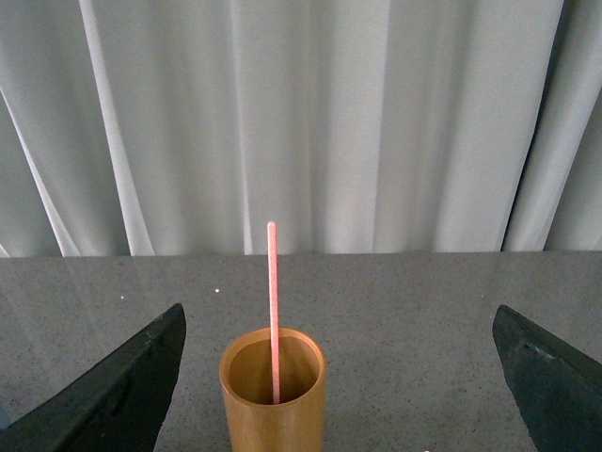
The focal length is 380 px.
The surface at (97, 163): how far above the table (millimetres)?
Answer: 161 mm
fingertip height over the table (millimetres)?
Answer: 296 mm
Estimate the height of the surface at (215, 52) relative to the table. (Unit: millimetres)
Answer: 321 mm
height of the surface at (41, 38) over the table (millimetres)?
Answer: 342 mm
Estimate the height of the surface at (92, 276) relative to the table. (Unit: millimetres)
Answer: 0 mm
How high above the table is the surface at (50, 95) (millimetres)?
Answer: 272 mm
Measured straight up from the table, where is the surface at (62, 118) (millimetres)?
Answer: 239 mm
